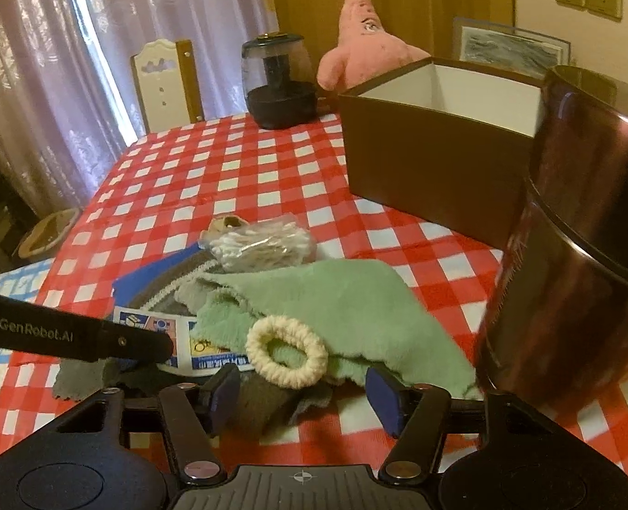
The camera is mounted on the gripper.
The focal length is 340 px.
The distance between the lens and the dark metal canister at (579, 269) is 10.6 centimeters.
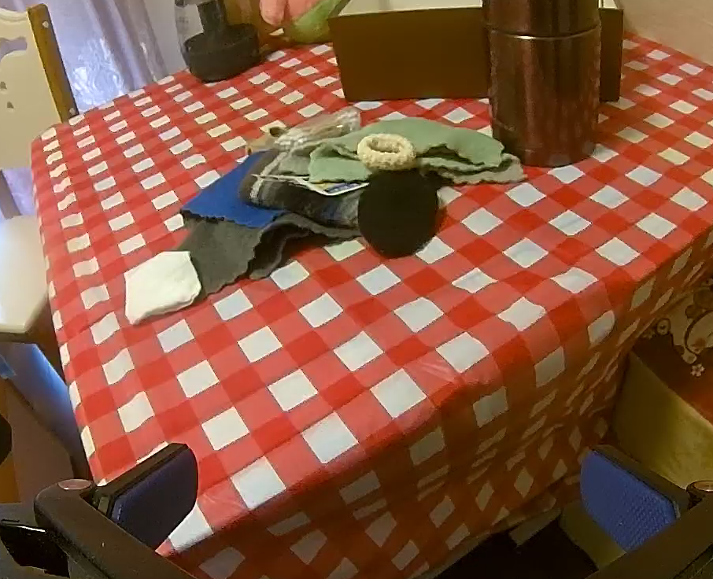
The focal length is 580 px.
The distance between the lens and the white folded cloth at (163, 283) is 50.3 centimeters.
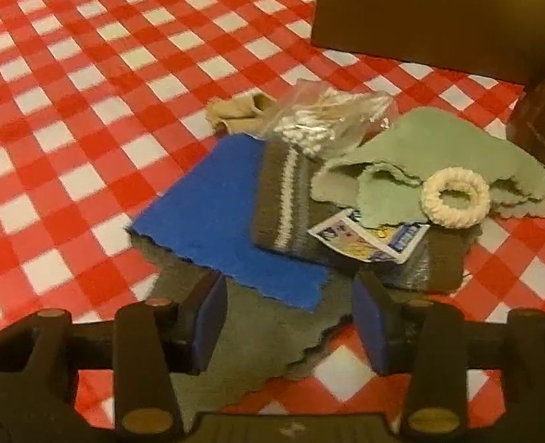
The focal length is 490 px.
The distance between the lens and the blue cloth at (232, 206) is 30.0 centimeters.
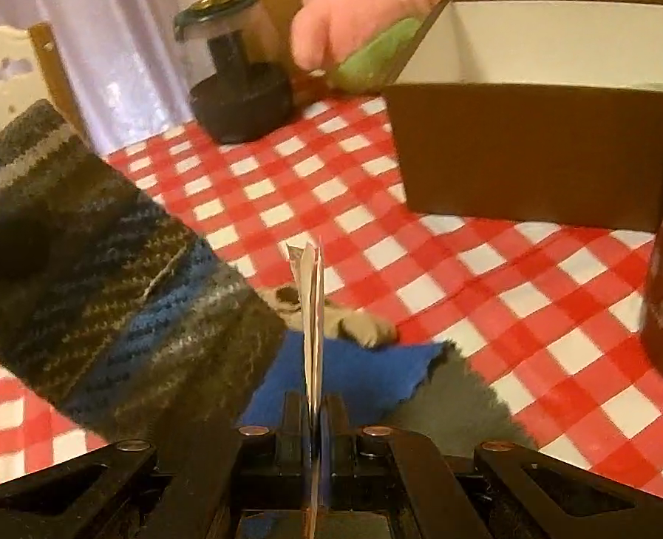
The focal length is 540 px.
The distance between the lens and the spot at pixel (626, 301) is 33.5 centimeters.
